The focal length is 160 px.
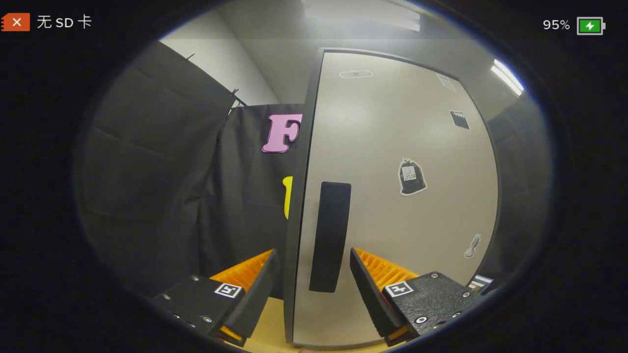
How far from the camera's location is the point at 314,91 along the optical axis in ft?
0.71

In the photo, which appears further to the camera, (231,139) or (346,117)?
(231,139)

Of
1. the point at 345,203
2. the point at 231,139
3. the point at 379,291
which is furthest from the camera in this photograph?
the point at 231,139

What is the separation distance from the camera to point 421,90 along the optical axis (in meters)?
0.20

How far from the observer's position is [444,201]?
0.16 meters

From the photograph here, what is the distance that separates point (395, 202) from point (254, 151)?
0.75 meters

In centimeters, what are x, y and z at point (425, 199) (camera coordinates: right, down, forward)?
(13.2, 2.4, 16.6)

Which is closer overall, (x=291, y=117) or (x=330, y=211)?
(x=330, y=211)

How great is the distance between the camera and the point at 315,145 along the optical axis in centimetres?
19.7

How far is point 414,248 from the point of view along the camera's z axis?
15.7 cm

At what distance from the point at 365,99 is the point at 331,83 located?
68 millimetres

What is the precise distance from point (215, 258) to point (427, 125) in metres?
1.05

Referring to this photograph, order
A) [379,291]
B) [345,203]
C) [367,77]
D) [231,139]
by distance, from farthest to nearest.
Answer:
[231,139] > [367,77] > [345,203] > [379,291]

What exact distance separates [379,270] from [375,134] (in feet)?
0.58

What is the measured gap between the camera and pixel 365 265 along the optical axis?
0.11 m

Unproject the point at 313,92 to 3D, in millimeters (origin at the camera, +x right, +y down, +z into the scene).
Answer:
(-7, -163, 215)

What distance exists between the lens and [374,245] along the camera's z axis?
16.5 cm

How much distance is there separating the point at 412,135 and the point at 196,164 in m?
0.92

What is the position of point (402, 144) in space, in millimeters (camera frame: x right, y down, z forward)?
(109, -57, 183)

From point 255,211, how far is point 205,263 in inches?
20.79

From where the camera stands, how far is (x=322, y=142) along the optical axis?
0.20 metres

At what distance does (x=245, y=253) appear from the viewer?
0.68m
